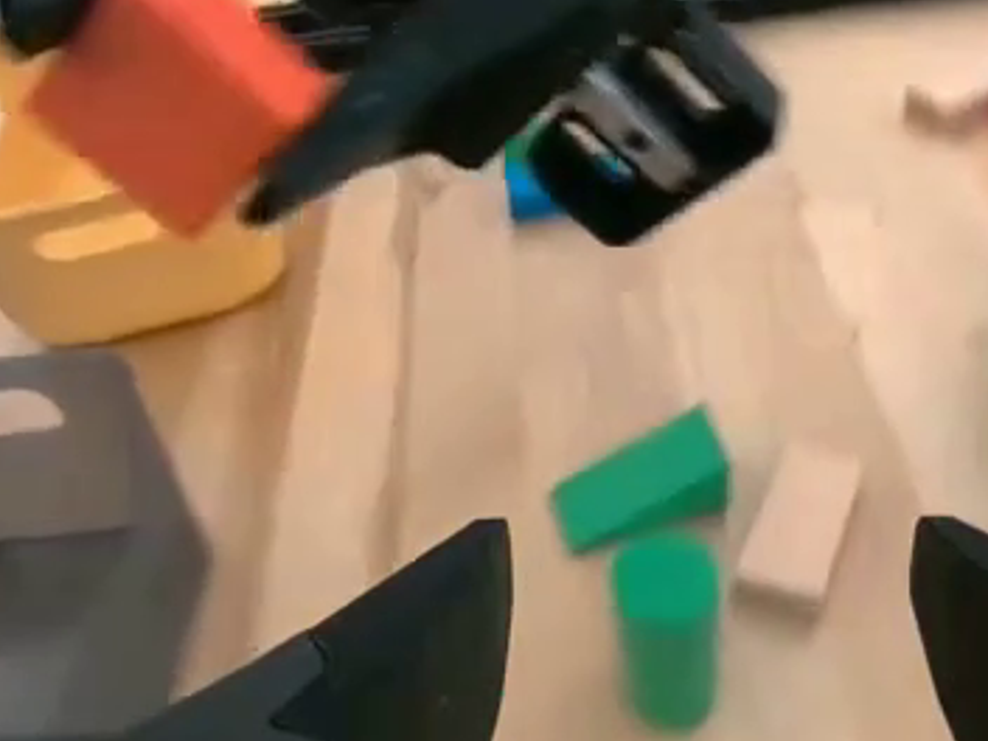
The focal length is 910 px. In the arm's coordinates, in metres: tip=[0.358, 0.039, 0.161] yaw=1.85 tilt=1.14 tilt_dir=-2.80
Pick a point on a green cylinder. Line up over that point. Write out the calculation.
Green cylinder: at (666, 627)
Where the gripper would land: below the image
Offset right in the image ≈ -0.013 m
Offset up in the image ≈ 0.056 m
Image right, in the arm's axes = (cos(yaw), sin(yaw)) = (cos(1.85), sin(1.85)) = (-0.276, 0.961)
Image up, in the arm's axes = (-sin(yaw), cos(yaw)) = (-0.961, -0.276)
Move = offset right · image right + offset up · image up = -0.013 · (-0.276, 0.961) + 0.056 · (-0.961, -0.276) = (-0.050, -0.028) m
Target = tip + move = (0.358, 0.039) + (-0.050, -0.028) = (0.308, 0.011) m
Length of the move = √((-0.050)² + (-0.028)²) = 0.057 m
Lined up before moving (within 0.02 m)? 0.057 ≥ 0.02, so no
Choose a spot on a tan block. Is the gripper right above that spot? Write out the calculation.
Tan block: at (795, 523)
Where the gripper would land: below the image
Offset right in the image ≈ 0.026 m
Offset up in the image ≈ 0.117 m
Image right, in the arm's axes = (cos(yaw), sin(yaw)) = (cos(1.85), sin(1.85)) = (-0.276, 0.961)
Image up, in the arm's axes = (-sin(yaw), cos(yaw)) = (-0.961, -0.276)
Move = offset right · image right + offset up · image up = 0.026 · (-0.276, 0.961) + 0.117 · (-0.961, -0.276) = (-0.120, -0.007) m
Target = tip + move = (0.358, 0.039) + (-0.120, -0.007) = (0.238, 0.032) m
Length of the move = √((-0.120)² + (-0.007)²) = 0.120 m
Lined up (within 0.02 m)? 0.120 ≥ 0.02, so no
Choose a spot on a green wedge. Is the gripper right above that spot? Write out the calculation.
Green wedge: at (641, 478)
Where the gripper would land: below the image
Offset right in the image ≈ -0.024 m
Offset up in the image ≈ 0.138 m
Image right, in the arm's axes = (cos(yaw), sin(yaw)) = (cos(1.85), sin(1.85)) = (-0.276, 0.961)
Image up, in the arm's axes = (-sin(yaw), cos(yaw)) = (-0.961, -0.276)
Move = offset right · image right + offset up · image up = -0.024 · (-0.276, 0.961) + 0.138 · (-0.961, -0.276) = (-0.126, -0.061) m
Target = tip + move = (0.358, 0.039) + (-0.126, -0.061) = (0.232, -0.022) m
Length of the move = √((-0.126)² + (-0.061)²) = 0.140 m
Lined up (within 0.02 m)? 0.140 ≥ 0.02, so no
